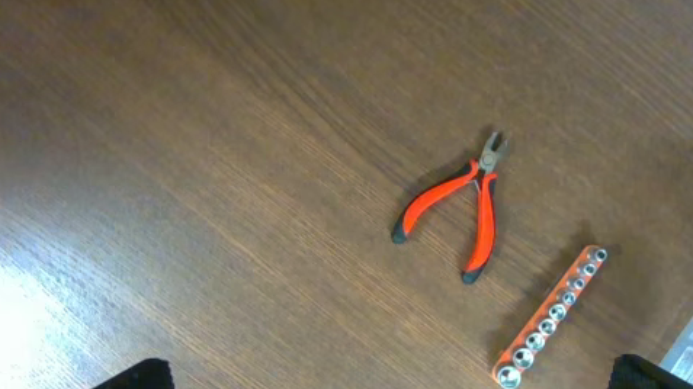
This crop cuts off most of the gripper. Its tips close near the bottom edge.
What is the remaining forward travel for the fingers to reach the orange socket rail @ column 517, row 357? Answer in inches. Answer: Approx. 7.1 in
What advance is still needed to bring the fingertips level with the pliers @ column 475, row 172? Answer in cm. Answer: Approx. 25.3 cm
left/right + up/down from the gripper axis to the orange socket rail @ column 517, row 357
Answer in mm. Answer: Right by 85 mm / down by 161 mm
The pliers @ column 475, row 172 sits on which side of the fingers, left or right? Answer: Right
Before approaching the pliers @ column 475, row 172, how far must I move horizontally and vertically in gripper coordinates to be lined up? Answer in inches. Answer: Right by 2.3 in / down by 2.0 in
